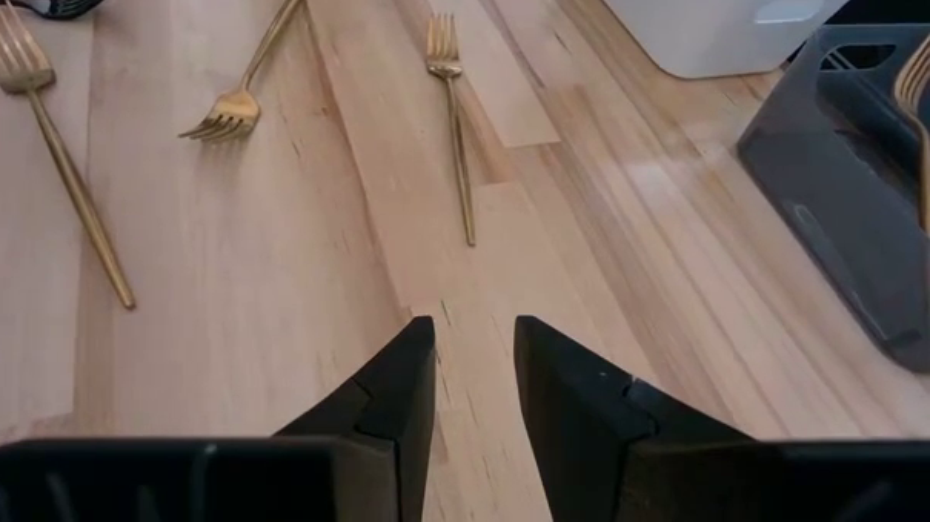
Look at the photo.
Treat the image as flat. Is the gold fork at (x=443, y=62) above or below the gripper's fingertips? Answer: Above
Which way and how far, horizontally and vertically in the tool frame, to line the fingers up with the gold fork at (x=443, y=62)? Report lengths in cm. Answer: Left 0.6 cm, then up 5.5 cm
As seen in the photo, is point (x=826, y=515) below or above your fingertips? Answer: Below
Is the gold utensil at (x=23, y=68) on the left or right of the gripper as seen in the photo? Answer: Left
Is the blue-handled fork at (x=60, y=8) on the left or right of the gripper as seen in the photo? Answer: Left
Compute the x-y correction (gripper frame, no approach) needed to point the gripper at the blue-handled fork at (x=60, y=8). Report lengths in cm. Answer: Left 24.8 cm, then up 8.8 cm
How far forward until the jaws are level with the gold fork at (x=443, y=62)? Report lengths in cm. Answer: 27.6 cm
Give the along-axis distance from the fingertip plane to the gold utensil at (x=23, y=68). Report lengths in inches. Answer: 7.9 in
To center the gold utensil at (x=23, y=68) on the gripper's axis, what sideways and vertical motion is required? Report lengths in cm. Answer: Left 24.4 cm, then up 5.2 cm
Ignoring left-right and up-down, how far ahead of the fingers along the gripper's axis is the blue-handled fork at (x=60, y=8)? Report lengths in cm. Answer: 25.0 cm
